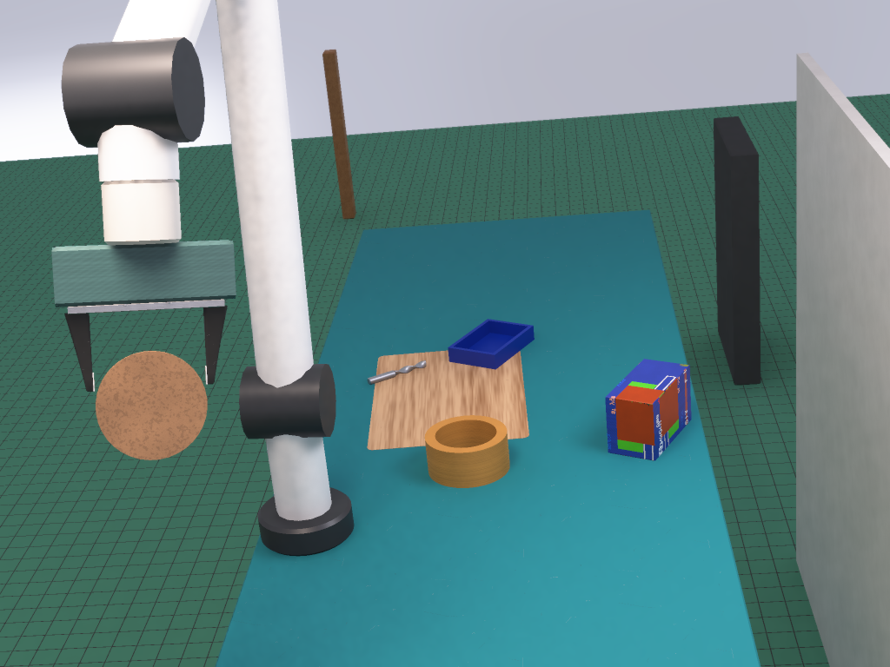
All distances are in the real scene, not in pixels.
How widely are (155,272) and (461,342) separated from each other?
38.65 inches

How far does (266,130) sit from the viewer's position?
1.502 metres

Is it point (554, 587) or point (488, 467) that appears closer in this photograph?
point (554, 587)

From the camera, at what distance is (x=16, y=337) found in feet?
14.828

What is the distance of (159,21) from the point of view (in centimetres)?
117.8

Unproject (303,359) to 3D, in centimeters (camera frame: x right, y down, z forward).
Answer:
(-15.5, 2.8, 157.4)

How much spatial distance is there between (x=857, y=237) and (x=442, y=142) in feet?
13.799

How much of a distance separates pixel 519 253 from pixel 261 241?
1023 millimetres

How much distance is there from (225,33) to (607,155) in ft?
14.493

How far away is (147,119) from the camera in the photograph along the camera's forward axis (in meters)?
1.123

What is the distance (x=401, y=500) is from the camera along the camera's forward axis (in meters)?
1.722

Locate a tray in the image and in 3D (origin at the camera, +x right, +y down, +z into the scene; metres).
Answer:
(491,344), at (0.069, 0.016, 2.129)

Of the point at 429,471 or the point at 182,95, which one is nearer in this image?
the point at 182,95

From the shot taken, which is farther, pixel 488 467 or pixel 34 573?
pixel 34 573

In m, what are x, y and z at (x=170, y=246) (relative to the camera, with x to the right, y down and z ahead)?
(-0.221, -0.070, 1.161)

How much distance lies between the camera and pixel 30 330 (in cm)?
456.5

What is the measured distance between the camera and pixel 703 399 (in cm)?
366.2

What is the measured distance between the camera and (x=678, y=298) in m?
4.310
